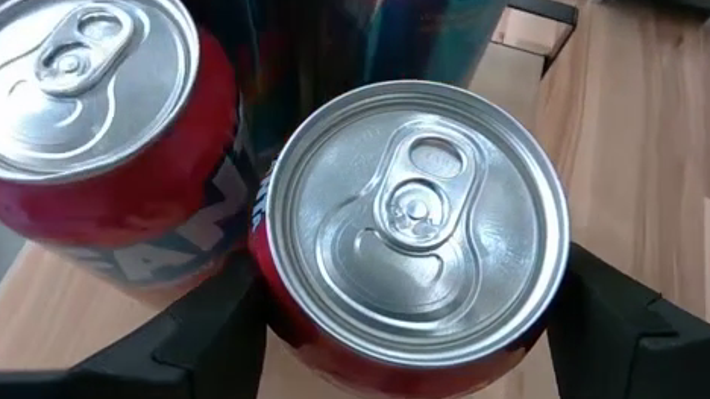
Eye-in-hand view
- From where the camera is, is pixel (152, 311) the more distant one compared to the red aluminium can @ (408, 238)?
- yes
